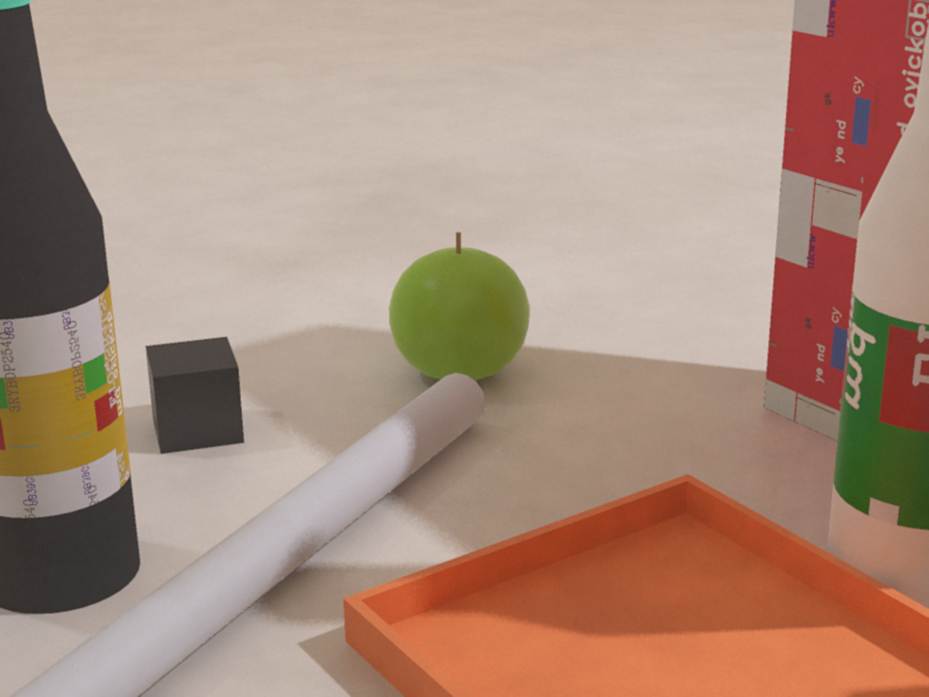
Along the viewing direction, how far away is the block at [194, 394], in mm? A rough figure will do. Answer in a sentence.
The camera is separated from the block at [194, 394] by 644 millimeters.
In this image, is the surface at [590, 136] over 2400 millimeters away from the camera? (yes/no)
No
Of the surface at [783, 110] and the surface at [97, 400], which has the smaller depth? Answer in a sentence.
Between the surface at [783, 110] and the surface at [97, 400], the one more in the foreground is the surface at [97, 400].
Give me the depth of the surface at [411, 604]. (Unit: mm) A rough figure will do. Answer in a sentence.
The depth of the surface at [411, 604] is 521 millimeters.
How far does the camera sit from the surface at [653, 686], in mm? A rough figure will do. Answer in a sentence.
In camera coordinates, the surface at [653, 686] has a depth of 484 millimeters.
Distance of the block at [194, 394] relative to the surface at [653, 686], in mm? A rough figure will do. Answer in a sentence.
The segment joining the surface at [653, 686] and the block at [194, 394] has a length of 258 millimeters.
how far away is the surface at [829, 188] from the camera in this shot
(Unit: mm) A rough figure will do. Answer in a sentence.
The surface at [829, 188] sits 623 millimeters from the camera.
